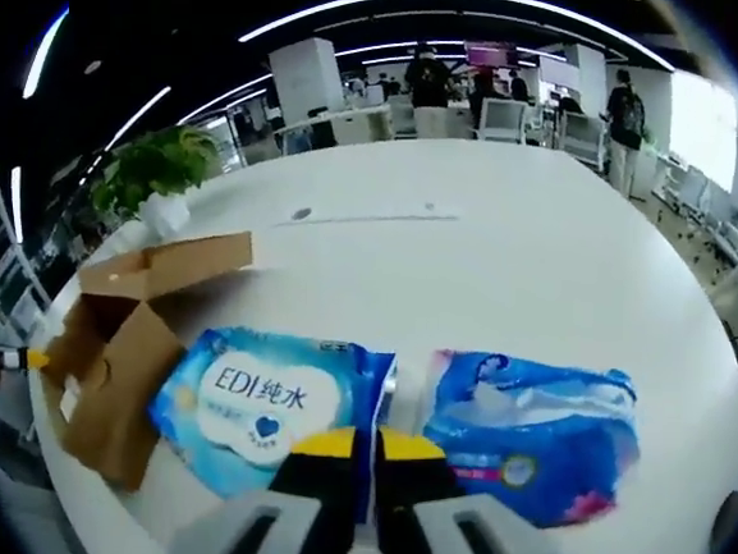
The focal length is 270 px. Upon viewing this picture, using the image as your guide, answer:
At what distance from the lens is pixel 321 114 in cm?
321.2

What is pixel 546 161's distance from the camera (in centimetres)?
55.6

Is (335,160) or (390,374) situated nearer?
(390,374)

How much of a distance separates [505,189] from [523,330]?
31.7 cm

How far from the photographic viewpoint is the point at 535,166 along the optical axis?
1.702 feet

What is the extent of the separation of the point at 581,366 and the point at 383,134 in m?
3.462

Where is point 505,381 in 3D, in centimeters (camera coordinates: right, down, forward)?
(6.4, 4.8, 10.8)

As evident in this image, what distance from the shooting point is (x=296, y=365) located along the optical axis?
0.163 m

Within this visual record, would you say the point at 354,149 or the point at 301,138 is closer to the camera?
the point at 354,149

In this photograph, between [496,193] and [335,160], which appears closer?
[496,193]

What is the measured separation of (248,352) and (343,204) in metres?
0.324

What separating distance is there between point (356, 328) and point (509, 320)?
0.132 metres

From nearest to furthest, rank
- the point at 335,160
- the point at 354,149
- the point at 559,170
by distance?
the point at 559,170, the point at 335,160, the point at 354,149

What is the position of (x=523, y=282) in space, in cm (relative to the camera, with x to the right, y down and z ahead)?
(15.3, 0.2, 23.6)

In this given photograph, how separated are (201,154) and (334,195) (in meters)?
0.392

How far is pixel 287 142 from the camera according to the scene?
3.566 m

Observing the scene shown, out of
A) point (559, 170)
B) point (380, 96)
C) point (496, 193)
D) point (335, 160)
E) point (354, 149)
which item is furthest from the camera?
point (380, 96)

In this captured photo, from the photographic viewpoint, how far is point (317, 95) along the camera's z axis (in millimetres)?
4398

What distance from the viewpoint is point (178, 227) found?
23.69 inches

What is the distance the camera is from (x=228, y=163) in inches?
197.91

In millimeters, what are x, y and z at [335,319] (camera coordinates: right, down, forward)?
(-30, 38, 239)

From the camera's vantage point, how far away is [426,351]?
196 mm

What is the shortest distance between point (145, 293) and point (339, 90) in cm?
607.3
